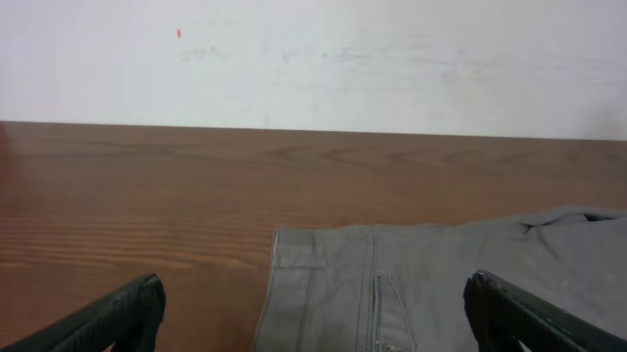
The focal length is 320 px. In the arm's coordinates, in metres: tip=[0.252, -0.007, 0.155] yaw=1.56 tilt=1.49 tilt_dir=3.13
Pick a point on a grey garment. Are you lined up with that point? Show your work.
Grey garment: at (366, 284)
Where the gripper would land if lowered straight down: below the picture
Gap right in the picture ≈ 0.060 m
Gap up in the picture ≈ 0.145 m
Picture right, in the arm's axes = (cos(yaw), sin(yaw)) = (cos(1.56), sin(1.56)) = (0.011, 1.000)
Picture up, in the arm's axes = (-sin(yaw), cos(yaw)) = (-1.000, 0.011)
Move = gap right * picture right + gap up * picture up = 0.060 * (0.011, 1.000) + 0.145 * (-1.000, 0.011) = (-0.144, 0.062) m
Target = tip + move = (0.252, -0.007) + (-0.144, 0.062) = (0.108, 0.055) m
Distance to move = sqrt((-0.144)^2 + 0.062^2) = 0.157 m
Lined up (within 0.02 m)? 0.157 >= 0.02, so no
